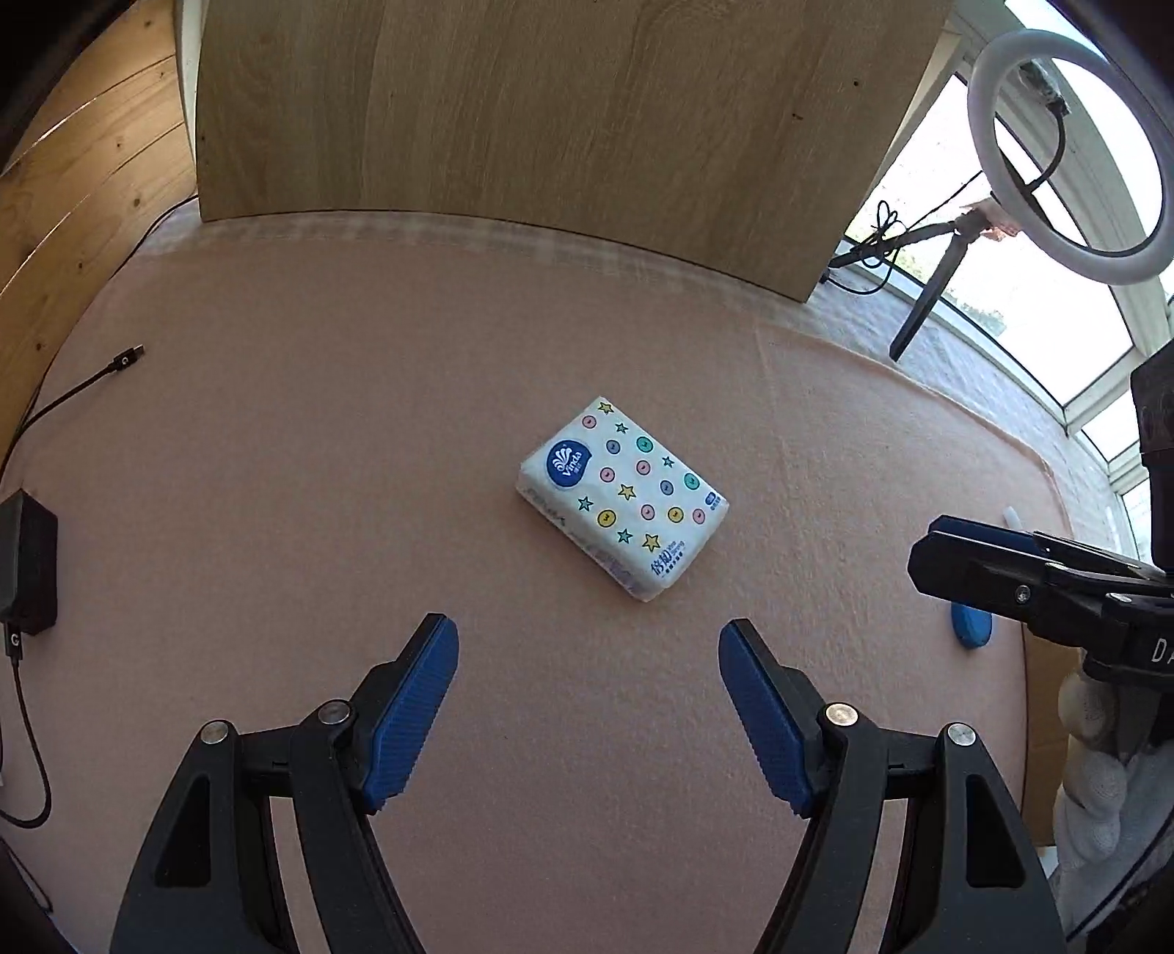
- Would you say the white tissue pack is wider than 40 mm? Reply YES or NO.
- YES
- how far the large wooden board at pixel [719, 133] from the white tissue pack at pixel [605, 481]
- Around 274 mm, point to point.
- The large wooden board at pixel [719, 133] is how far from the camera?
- Around 233 mm.
